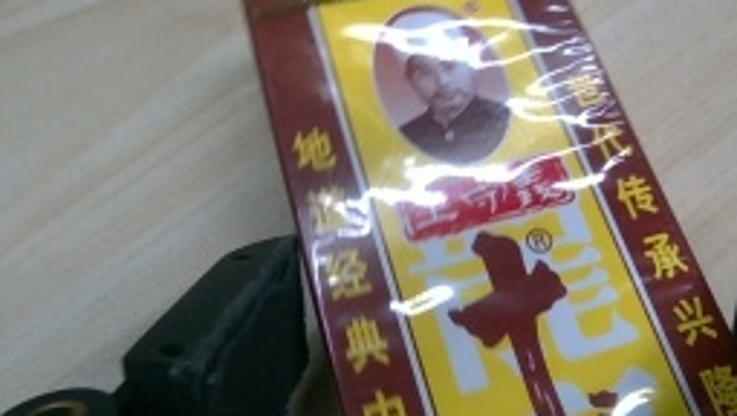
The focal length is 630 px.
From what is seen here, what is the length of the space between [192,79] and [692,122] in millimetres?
108

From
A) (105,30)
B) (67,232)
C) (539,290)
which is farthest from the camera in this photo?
(105,30)

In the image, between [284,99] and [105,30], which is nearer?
[284,99]

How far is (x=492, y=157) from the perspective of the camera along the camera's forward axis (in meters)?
0.10

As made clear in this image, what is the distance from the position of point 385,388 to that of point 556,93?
0.06 metres

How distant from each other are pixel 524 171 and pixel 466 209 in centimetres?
1.2

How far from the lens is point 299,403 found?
11.0cm

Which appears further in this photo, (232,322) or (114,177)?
(114,177)

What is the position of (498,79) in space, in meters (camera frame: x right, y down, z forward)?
(0.023, -0.022, 0.107)

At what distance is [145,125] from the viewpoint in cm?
13.6

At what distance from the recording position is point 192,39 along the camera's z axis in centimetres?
14.5

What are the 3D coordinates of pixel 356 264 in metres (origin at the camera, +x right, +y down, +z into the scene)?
(-0.001, 0.008, 0.089)

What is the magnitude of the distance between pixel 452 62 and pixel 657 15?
67mm

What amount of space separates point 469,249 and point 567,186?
20 millimetres

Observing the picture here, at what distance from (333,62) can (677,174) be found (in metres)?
0.07

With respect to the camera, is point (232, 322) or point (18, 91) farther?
point (18, 91)

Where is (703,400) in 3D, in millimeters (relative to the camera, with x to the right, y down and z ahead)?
(47, 27, 81)

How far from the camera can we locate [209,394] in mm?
65

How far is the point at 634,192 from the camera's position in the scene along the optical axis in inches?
3.78

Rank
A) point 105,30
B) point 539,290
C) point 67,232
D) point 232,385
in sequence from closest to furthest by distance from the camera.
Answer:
point 232,385
point 539,290
point 67,232
point 105,30

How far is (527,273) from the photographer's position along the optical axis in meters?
0.09

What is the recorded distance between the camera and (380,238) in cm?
9.5

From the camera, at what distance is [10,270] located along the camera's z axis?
12.3 cm
